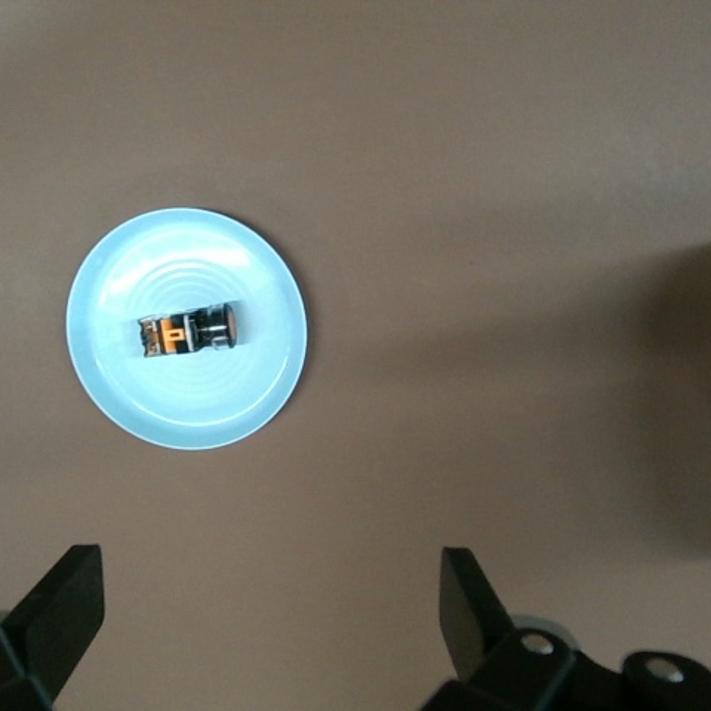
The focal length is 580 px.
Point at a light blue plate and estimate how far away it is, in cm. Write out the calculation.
Pixel: (182, 258)
Opposite edges: (186, 209), (186, 448)
Size in pixels = 448 - 209 = 239 px
Actual size: about 18.4 cm
Distance = focal length * actual size / size in pixels = 580 * 18.4 / 239 = 44.7 cm
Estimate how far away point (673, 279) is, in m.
0.426
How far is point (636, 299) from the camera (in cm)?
43.1
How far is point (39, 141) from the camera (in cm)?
43.2
